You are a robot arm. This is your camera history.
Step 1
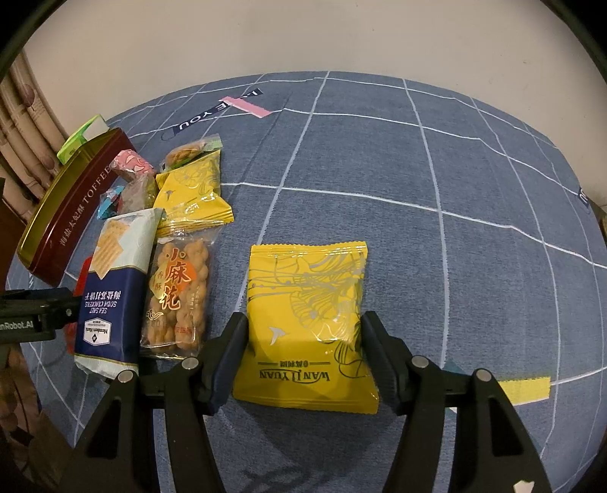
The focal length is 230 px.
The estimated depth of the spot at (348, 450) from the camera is 90 mm.
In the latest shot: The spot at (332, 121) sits 219 mm from the camera.
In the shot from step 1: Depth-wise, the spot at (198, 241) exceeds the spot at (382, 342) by 57 mm.
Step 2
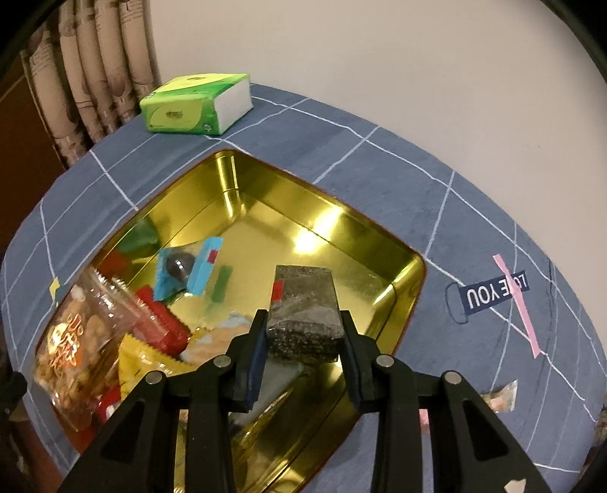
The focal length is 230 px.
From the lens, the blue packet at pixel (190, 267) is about 137 mm away.
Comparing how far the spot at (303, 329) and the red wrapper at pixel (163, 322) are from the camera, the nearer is the spot at (303, 329).
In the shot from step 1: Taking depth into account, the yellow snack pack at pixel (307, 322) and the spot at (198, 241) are 90 mm apart.
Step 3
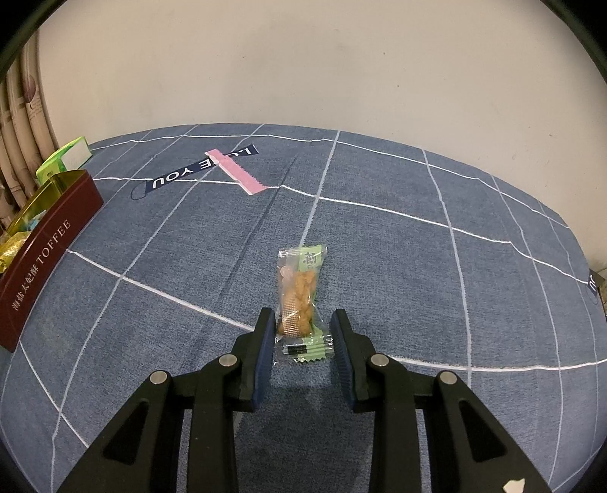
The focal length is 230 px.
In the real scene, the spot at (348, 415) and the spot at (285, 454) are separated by 36 mm, point to point.
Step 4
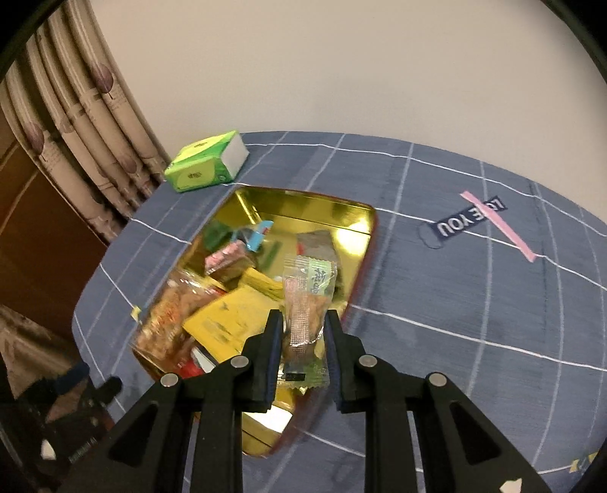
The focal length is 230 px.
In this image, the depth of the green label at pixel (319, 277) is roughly 129 mm.
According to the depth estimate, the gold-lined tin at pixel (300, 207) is 263 mm from the camera.
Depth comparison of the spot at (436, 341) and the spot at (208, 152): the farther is the spot at (208, 152).
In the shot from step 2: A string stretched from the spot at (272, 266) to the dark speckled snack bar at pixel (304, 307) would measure 71 mm.
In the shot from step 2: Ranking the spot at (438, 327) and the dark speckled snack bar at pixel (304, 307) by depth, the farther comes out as the spot at (438, 327).
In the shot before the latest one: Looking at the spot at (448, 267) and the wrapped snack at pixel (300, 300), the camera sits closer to the wrapped snack at pixel (300, 300).
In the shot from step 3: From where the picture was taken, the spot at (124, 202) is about 201 mm away.
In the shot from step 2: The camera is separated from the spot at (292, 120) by 275 mm.
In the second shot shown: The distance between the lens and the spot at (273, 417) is 120 mm.
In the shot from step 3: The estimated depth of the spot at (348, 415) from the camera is 94 mm.
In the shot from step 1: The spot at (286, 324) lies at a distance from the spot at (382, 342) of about 44 mm.
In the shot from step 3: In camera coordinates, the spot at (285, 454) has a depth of 81 mm.
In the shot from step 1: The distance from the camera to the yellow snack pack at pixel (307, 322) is 104 mm.
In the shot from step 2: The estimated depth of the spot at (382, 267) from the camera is 163 mm.
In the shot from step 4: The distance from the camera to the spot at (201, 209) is 348 mm.
